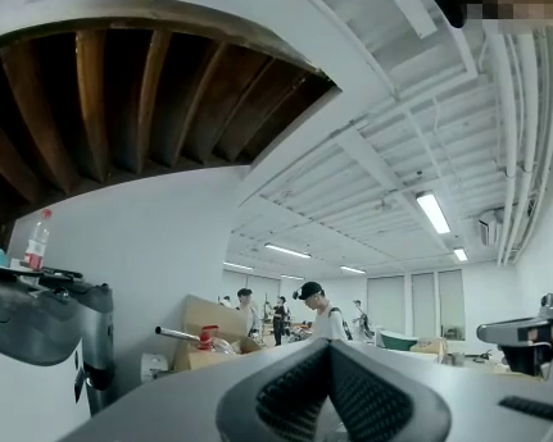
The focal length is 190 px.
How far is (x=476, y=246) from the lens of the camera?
275.2 cm

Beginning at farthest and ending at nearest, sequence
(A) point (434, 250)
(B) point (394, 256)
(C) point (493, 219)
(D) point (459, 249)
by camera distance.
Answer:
(B) point (394, 256) > (A) point (434, 250) > (D) point (459, 249) > (C) point (493, 219)

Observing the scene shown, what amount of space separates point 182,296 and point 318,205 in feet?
6.890

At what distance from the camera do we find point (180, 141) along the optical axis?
130.2cm

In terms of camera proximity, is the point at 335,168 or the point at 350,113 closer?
the point at 350,113

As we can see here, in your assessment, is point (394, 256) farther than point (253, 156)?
Yes

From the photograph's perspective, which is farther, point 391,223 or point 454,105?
point 391,223

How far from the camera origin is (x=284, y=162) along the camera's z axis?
1.761 m

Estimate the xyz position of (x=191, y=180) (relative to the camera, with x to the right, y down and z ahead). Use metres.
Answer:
(-0.756, -0.368, 1.739)

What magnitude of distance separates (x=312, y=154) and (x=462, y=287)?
4.867 meters

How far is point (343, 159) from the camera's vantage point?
6.217 ft

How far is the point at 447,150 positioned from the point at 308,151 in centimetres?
133.5

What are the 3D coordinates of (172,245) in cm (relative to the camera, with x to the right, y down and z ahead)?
(-85.1, 18.0, 155.1)

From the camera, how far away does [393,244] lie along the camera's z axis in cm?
350.9

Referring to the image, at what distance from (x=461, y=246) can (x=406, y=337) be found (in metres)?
2.739

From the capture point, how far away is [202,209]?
176.7 cm

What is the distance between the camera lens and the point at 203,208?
177.7cm

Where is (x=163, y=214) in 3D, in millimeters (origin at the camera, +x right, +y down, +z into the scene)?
(-917, -66, 1548)

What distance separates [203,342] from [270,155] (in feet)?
4.875

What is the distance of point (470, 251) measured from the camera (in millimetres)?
3011

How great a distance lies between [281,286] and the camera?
5292 mm

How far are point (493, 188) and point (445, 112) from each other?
4.767 ft

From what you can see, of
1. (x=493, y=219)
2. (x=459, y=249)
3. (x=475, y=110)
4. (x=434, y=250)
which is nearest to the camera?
(x=475, y=110)
